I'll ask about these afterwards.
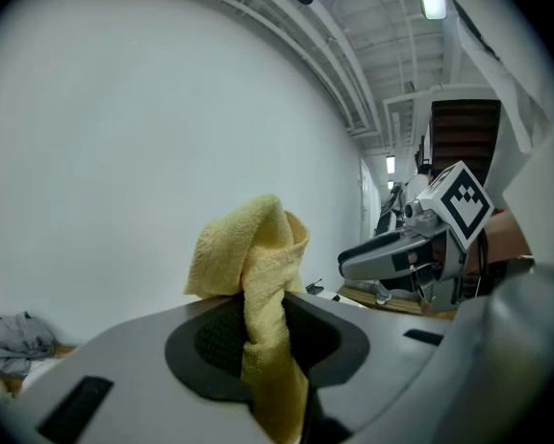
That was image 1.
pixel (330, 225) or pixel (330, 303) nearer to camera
Pixel (330, 303), it seems.
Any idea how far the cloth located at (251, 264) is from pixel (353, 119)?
Just about 2683 millimeters.
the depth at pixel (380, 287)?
It's 1378 millimeters away.
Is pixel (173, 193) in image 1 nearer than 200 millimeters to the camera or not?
no
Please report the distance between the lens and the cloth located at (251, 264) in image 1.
94 millimeters.
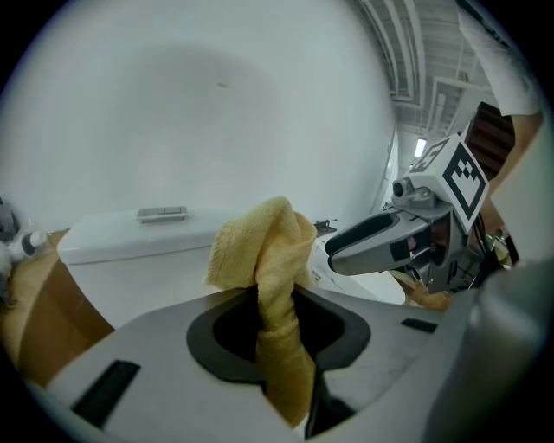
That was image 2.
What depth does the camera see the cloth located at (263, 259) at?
It's 96 millimeters away.
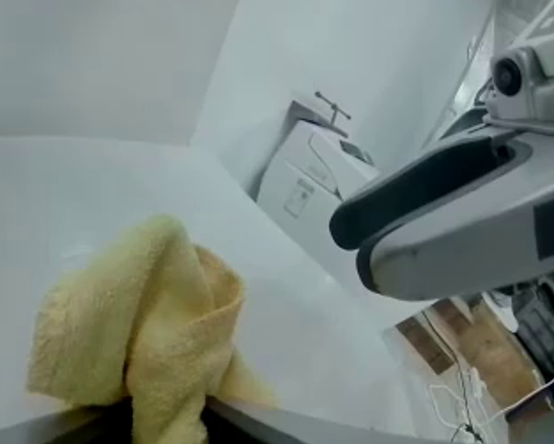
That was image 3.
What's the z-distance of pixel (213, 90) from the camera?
Pixel (213, 90) sits about 650 millimeters away.
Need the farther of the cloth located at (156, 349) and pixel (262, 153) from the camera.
Pixel (262, 153) sits farther back.
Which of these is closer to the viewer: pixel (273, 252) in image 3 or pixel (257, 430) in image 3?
Pixel (257, 430) in image 3 is closer.
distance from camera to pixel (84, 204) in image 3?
Maybe 175 millimeters.
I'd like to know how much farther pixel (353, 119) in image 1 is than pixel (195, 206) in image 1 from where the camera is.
It's 1373 millimeters farther away.
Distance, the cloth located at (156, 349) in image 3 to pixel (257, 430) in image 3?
Estimated: 44 millimeters.
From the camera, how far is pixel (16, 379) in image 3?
Somewhere near 69 millimeters.
